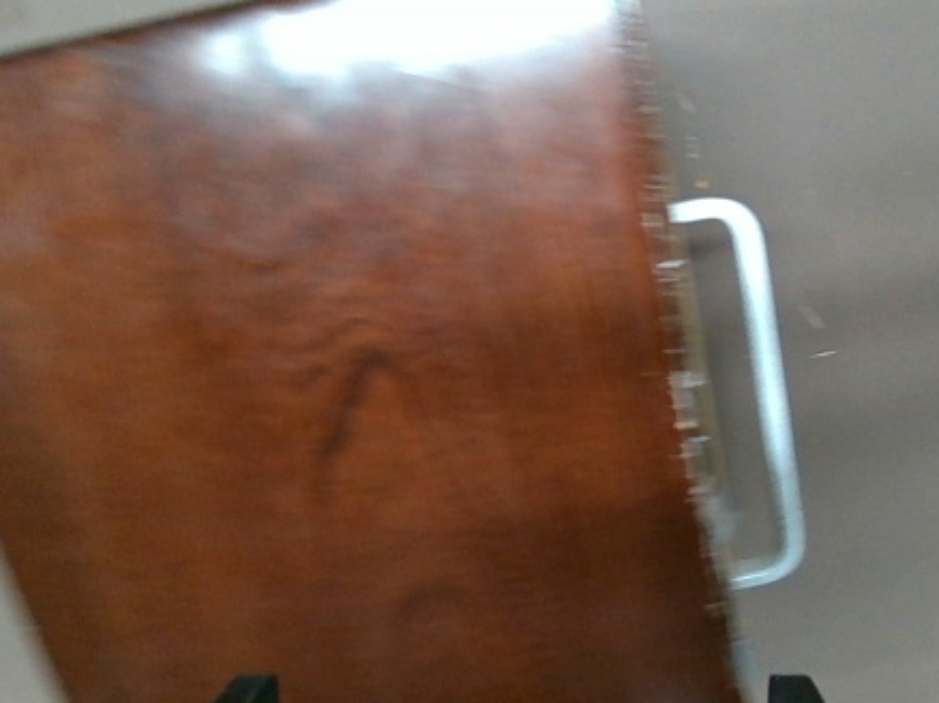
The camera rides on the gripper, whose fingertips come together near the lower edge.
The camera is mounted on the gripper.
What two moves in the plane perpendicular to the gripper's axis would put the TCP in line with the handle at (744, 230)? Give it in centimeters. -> right 9.5; up 11.5
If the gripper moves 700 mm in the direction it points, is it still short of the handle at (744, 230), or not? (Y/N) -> N
